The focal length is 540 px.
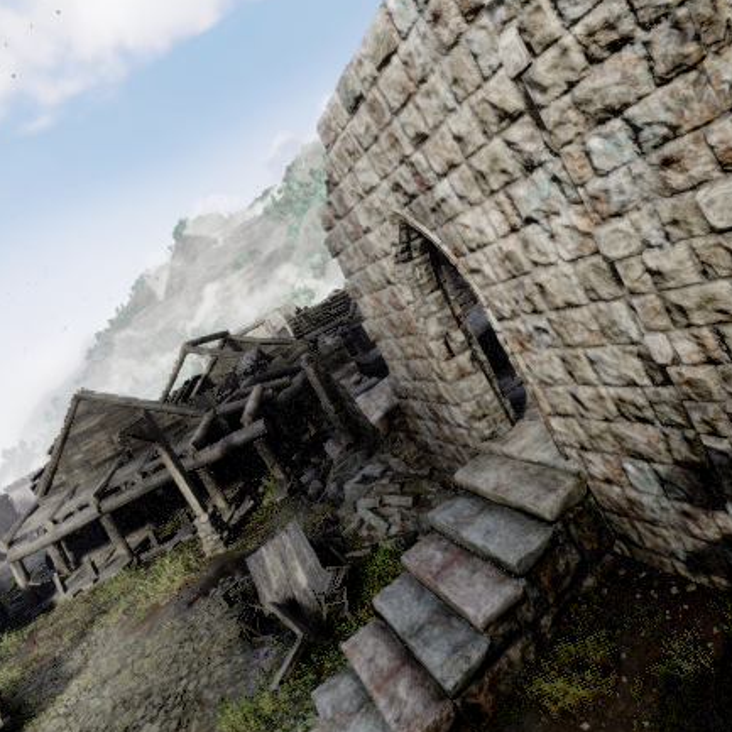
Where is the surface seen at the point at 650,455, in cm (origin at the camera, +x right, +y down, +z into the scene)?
(304, 94, 590)

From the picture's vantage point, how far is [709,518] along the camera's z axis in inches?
222

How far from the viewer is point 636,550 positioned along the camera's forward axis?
7114 millimetres

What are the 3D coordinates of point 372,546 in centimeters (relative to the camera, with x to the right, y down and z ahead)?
(14, 386, 1194)

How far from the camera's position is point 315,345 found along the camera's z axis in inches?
1436

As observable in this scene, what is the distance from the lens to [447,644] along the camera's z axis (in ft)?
23.0

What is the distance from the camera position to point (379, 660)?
7.83 metres

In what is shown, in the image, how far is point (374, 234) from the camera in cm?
864

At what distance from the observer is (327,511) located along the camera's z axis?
1467cm

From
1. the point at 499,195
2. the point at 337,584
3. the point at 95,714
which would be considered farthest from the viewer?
the point at 95,714

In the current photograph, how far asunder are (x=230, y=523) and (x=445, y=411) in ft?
37.5

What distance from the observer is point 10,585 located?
27.4 metres

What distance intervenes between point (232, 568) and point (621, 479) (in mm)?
11638

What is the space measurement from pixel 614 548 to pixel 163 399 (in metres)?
28.2

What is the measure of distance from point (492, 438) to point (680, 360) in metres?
4.97

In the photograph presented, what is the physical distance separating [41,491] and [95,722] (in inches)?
552

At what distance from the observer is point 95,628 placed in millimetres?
16355

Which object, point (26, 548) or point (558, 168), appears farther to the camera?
point (26, 548)

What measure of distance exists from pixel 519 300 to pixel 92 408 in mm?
20035

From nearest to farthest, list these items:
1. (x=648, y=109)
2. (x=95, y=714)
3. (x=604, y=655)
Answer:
1. (x=648, y=109)
2. (x=604, y=655)
3. (x=95, y=714)

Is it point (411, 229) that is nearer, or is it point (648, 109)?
point (648, 109)

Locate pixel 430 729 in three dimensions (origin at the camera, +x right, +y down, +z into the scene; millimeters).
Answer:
(728, 4114, 6446)

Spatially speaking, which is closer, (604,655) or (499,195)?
(499,195)
